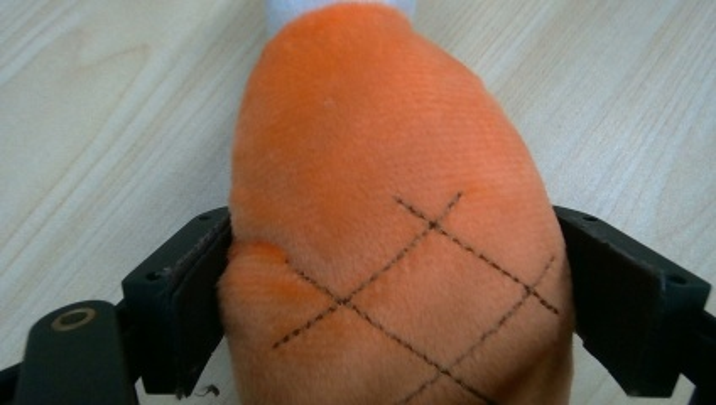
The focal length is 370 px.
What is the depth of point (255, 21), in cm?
12.3
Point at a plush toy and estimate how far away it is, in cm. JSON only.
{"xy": [395, 291], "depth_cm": 5.8}
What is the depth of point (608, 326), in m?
0.072
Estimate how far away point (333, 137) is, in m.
0.062
